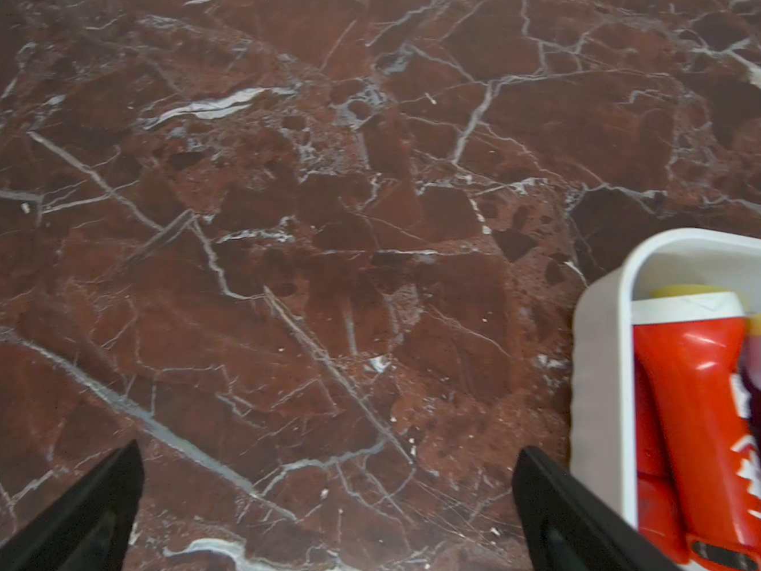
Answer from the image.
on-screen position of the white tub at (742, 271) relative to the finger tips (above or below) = above
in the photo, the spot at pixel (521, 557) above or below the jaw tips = below
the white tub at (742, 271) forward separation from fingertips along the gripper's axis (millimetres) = 136
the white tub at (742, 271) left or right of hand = right
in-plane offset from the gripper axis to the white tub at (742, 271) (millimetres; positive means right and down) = [248, 26]
